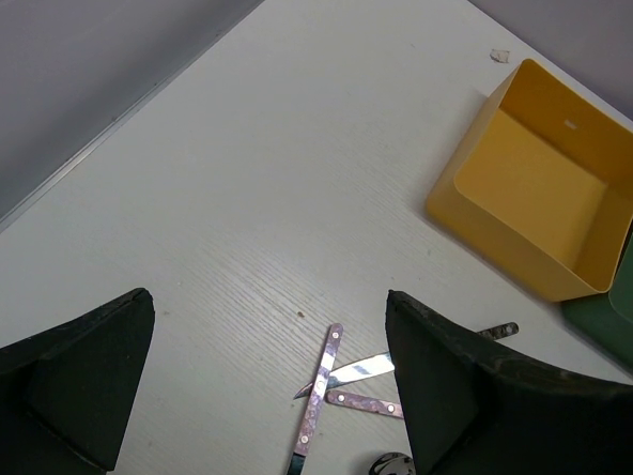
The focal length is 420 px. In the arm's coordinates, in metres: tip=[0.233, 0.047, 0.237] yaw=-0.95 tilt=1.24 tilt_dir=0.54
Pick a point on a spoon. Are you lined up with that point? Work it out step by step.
Spoon: pixel (306, 434)
Spot straight below the gripper: (217, 359)
Offset right in the picture: about 0.077 m
Offset up in the picture: about -0.060 m
Picture right, in the arm's axes = (cos(yaw), sin(yaw)) = (cos(-0.95), sin(-0.95)) = (0.582, -0.813)
Picture up, in the arm's axes = (-sin(yaw), cos(yaw)) = (0.813, 0.582)
Move = offset right * picture right + offset up * picture up = 0.077 * (0.582, -0.813) + (-0.060) * (0.813, 0.582) = (-0.004, -0.098) m
Goal = tip + move = (0.233, 0.047) + (-0.004, -0.098) = (0.229, -0.051) m
Length of the move = sqrt((-0.004)^2 + (-0.098)^2) = 0.098 m
Lined up (within 0.02 m)? 0.098 >= 0.02, so no
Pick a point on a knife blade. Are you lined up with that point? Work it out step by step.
Knife blade: pixel (377, 365)
Spot straight below the gripper: (217, 359)
Offset right in the picture: about 0.146 m
Offset up in the picture: about -0.001 m
Picture right, in the arm's axes = (cos(yaw), sin(yaw)) = (cos(-0.95), sin(-0.95)) = (0.582, -0.813)
Picture up, in the arm's axes = (-sin(yaw), cos(yaw)) = (0.813, 0.582)
Move = offset right * picture right + offset up * picture up = 0.146 * (0.582, -0.813) + (-0.001) * (0.813, 0.582) = (0.084, -0.119) m
Goal = tip + move = (0.233, 0.047) + (0.084, -0.119) = (0.317, -0.072) m
Length of the move = sqrt(0.084^2 + (-0.119)^2) = 0.146 m
Lined up (within 0.02 m)? 0.146 >= 0.02, so no
